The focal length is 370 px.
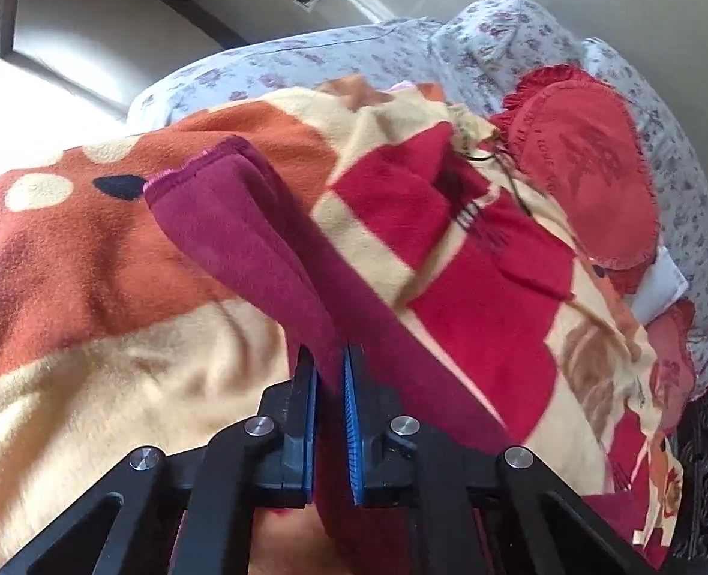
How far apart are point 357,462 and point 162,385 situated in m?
0.088

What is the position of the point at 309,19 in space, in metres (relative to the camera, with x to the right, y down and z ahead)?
(-0.134, -0.901, 1.000)

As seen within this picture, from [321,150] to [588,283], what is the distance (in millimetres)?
306

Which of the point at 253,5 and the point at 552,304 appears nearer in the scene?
the point at 552,304

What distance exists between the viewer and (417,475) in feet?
0.213

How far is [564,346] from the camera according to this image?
277mm

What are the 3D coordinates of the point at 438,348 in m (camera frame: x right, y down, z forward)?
(0.046, 0.034, 0.197)

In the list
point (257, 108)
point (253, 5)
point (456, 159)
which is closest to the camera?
point (257, 108)

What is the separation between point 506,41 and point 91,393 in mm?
799

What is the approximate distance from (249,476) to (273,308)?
56 millimetres

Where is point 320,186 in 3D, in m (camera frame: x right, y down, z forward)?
(-0.017, -0.050, 0.179)

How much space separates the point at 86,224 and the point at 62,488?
110mm

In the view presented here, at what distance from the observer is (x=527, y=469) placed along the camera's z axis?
65mm

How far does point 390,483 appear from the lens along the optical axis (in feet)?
0.222

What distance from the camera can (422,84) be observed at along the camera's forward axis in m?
0.408

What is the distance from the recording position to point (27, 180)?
0.119 metres

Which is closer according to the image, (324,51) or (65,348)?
(65,348)

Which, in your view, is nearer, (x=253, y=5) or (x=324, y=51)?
(x=324, y=51)

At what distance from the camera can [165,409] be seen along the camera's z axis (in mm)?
118

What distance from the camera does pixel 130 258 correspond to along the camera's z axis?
5.45 inches

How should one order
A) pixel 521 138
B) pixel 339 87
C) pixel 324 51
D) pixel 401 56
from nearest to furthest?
1. pixel 339 87
2. pixel 324 51
3. pixel 401 56
4. pixel 521 138

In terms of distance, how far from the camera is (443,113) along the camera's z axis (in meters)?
0.360

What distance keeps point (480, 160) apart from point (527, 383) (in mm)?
273
